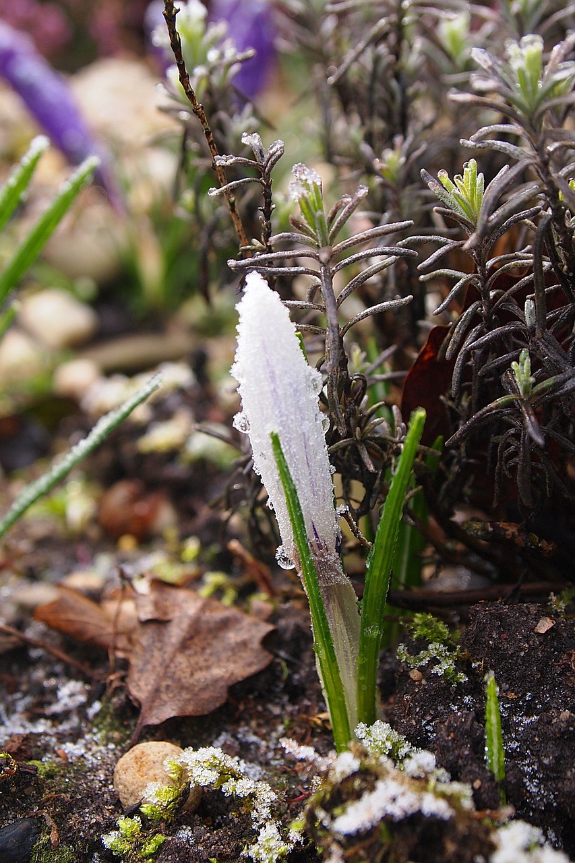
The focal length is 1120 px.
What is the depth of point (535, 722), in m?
0.170
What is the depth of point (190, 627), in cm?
21.5
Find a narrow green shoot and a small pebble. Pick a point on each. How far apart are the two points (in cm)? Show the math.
Narrow green shoot: pixel (314, 607), depth ≈ 16.9 cm
Small pebble: pixel (147, 771), depth ≈ 18.3 cm
Difference across the image ≈ 3.9 cm
Depth difference = 18.3 - 16.9 = 1.4 cm
Distance = √(difference across the image² + depth difference²) = √(3.9² + 1.4²) = 4.1 cm
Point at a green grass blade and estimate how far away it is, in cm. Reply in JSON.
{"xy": [383, 574], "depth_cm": 17.0}
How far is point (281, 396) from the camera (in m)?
0.166
